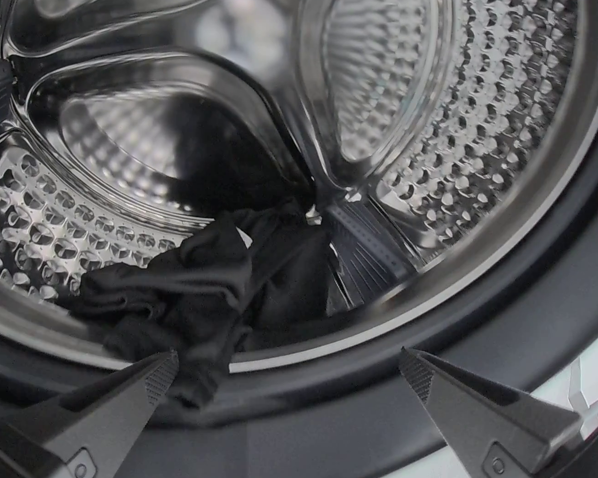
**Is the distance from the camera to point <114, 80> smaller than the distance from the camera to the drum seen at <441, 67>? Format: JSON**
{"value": true}

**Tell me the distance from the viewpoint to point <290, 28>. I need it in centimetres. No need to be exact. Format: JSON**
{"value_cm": 17}

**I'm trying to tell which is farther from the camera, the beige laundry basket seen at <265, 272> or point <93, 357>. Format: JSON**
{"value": null}

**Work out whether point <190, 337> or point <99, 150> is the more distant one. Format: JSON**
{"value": "point <99, 150>"}

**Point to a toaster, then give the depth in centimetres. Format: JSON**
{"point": null, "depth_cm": null}

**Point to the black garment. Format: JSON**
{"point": [212, 287]}

